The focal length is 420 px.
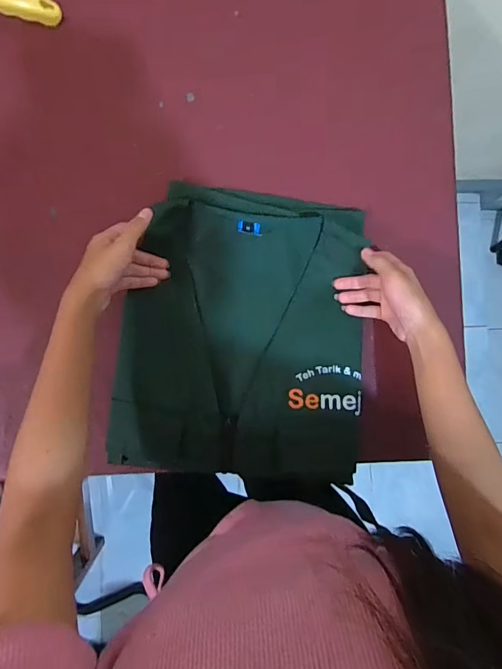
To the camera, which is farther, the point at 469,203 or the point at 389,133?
the point at 469,203

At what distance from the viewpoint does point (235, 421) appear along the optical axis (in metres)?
0.458

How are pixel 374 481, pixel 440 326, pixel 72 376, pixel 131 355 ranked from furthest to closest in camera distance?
1. pixel 374 481
2. pixel 131 355
3. pixel 440 326
4. pixel 72 376

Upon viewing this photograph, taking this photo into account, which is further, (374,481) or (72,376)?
(374,481)

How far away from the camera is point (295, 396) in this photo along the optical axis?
0.472m

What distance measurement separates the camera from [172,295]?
1.551ft

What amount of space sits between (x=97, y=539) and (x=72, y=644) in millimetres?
1067

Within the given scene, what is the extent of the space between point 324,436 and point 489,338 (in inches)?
48.55

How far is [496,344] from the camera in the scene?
1.467 m

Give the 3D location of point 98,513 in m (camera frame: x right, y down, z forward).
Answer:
(-0.440, 0.516, 1.206)

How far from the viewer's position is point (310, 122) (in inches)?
20.26

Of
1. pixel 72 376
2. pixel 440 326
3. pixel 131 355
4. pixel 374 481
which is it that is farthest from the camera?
pixel 374 481

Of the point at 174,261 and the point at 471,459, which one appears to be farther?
the point at 174,261

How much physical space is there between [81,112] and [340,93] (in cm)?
30.9

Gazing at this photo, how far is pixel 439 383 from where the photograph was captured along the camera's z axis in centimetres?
40.7

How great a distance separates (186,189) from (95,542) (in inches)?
42.53

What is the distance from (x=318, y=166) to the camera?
0.531 m

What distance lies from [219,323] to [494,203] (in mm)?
1301

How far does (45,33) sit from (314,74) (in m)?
0.318

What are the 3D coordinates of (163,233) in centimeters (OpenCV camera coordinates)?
(-9.9, -11.3, 46.9)

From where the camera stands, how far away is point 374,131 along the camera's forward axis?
0.498 m

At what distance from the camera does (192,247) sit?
1.538 feet

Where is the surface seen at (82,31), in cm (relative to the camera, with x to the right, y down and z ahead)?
(-19.9, -35.7, 49.3)
